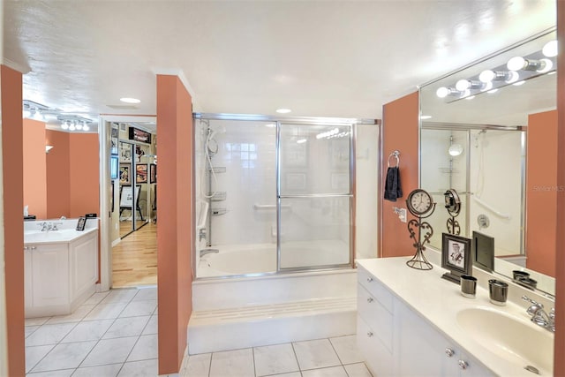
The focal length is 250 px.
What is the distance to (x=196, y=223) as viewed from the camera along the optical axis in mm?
2578

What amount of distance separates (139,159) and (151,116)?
11.6 feet

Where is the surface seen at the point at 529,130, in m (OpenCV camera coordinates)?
(1.38, -0.32, 1.37)

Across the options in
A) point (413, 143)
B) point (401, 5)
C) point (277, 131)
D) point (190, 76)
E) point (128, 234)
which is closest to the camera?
point (401, 5)

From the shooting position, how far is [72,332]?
7.77ft

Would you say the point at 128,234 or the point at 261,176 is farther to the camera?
the point at 128,234

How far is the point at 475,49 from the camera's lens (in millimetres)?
1454

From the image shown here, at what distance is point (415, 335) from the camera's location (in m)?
1.36

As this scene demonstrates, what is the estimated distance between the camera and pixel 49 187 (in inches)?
120

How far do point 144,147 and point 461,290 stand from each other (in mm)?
6652

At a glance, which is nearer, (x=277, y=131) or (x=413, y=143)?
(x=413, y=143)

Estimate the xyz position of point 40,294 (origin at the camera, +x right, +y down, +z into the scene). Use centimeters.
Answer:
(-252, 110, 256)

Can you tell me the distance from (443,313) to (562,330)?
2.42 feet

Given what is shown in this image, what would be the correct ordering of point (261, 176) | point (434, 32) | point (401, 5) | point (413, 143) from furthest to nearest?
point (261, 176), point (413, 143), point (434, 32), point (401, 5)

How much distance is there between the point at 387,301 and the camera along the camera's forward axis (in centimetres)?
163

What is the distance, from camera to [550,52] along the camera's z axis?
1.24m

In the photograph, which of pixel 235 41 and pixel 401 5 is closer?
pixel 401 5

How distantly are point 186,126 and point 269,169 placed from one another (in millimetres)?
1696

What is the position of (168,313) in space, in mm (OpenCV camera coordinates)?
(-839, 920, 1802)

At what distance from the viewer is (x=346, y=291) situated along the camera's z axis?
9.02 ft

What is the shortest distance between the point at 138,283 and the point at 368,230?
317 centimetres

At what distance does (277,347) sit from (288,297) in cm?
50

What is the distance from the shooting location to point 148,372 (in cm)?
192
